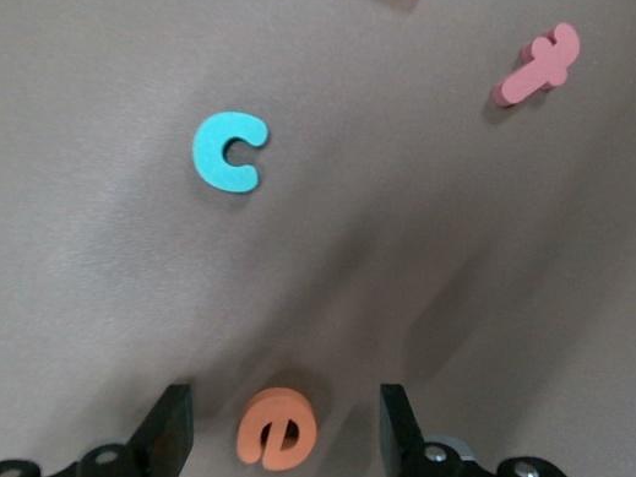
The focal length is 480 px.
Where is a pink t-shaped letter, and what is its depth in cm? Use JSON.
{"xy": [538, 65], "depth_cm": 15.6}
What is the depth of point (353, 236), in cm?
15.8
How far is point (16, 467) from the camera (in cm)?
10.4
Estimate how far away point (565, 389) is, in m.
0.171
